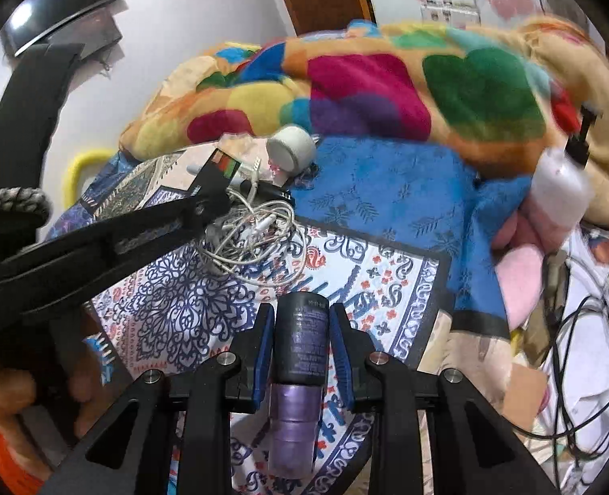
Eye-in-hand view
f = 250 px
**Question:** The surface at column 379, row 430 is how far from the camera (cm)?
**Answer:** 4.9 centimetres

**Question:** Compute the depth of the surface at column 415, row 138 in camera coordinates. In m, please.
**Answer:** 0.219 metres

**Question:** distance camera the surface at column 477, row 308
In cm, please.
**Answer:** 12.0 centimetres

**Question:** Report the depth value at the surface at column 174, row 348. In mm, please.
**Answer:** 140 millimetres

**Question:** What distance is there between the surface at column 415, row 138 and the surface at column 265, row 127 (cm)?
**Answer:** 20.3 centimetres

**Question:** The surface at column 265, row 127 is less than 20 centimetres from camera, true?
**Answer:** nope

